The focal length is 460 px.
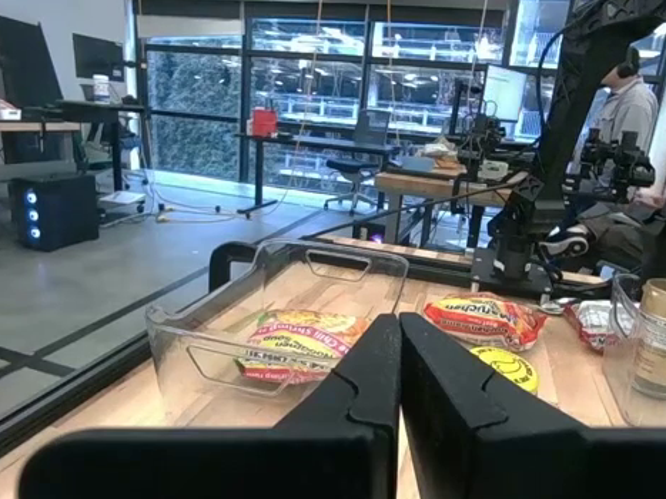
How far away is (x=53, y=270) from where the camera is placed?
3.048 meters

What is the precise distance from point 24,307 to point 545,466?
9.809 feet

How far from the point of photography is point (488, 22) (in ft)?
13.783

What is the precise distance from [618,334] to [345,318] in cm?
31.4

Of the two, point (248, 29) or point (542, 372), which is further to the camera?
point (248, 29)

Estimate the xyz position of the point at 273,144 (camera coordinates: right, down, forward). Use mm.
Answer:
(-625, -1105, 4938)

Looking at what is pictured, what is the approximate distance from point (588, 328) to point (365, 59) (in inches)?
174.89

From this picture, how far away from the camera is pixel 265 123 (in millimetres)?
4544

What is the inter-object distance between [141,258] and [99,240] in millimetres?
622

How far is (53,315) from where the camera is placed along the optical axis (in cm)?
244.6

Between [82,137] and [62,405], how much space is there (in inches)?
153.75

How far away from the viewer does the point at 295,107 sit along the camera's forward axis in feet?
15.863

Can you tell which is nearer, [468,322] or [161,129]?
[468,322]

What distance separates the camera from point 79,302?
262.0cm

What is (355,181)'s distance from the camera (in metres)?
4.521

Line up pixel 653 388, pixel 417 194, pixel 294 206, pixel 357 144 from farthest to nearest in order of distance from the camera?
pixel 294 206 > pixel 357 144 > pixel 417 194 > pixel 653 388

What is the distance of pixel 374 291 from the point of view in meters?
0.712

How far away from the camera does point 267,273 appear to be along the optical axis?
2.363 feet

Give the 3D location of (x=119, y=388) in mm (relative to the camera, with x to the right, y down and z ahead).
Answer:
(-194, 127, 429)

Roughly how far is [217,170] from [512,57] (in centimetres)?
325.4

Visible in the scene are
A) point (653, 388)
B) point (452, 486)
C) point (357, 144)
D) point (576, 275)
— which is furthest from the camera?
point (357, 144)

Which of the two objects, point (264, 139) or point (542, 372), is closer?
point (542, 372)

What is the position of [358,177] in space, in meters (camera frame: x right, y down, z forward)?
(0.256, -0.704, 4.537)
